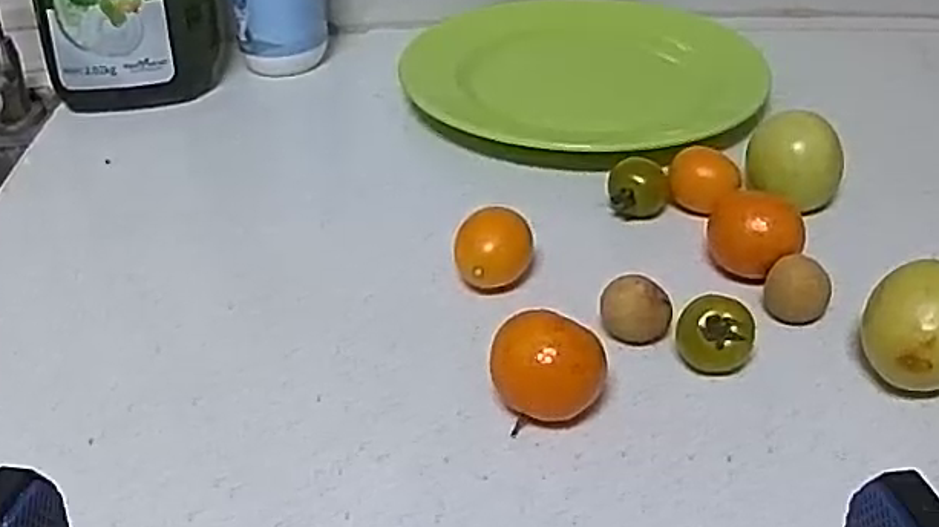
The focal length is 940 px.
7 centimetres wide hole, the orange at column 547, row 360 pass or not
yes
Of the large yellow-green fruit at column 922, row 327 and the green plate, which is a longer way from the camera?
the green plate
How far do you reckon the large yellow-green fruit at column 922, row 327 is from the orange at column 547, row 360?
13.8 centimetres
Please report the distance between the lens and the orange at column 547, row 360.
31.5 centimetres
